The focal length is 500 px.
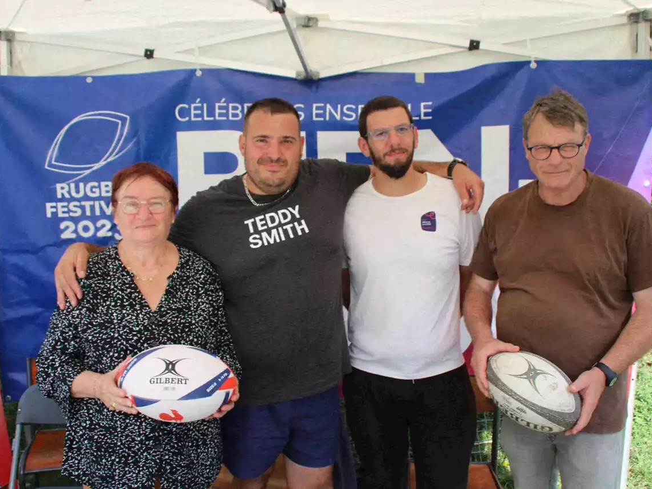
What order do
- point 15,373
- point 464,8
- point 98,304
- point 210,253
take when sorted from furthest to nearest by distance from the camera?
point 15,373 → point 464,8 → point 210,253 → point 98,304

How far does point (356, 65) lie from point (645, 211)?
1.66 m

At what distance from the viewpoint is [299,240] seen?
6.30 feet

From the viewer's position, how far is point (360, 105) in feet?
9.22

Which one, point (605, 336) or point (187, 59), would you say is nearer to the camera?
point (605, 336)

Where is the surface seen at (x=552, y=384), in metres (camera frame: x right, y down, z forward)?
(0.72, 0.45, 1.58)

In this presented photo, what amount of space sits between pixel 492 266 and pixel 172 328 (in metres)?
1.18

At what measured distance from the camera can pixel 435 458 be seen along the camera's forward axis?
202cm

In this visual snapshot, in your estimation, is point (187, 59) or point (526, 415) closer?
point (526, 415)

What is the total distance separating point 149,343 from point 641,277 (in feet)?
5.20

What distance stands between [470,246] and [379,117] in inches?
24.9

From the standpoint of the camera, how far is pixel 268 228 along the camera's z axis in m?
1.91

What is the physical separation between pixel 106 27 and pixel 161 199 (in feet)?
5.01

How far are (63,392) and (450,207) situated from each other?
58.7 inches

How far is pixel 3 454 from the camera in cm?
291

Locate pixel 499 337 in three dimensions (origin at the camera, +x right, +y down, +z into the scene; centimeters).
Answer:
(64, 34, 185)

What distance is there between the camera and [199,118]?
2845mm

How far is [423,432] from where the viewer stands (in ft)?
6.66

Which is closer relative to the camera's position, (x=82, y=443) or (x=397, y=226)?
(x=82, y=443)

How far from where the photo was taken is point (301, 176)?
2069 mm

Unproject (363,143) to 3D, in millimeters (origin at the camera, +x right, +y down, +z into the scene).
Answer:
(154, -418, 2069)

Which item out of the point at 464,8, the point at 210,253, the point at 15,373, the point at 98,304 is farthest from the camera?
the point at 15,373

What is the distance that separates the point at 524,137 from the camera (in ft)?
5.70
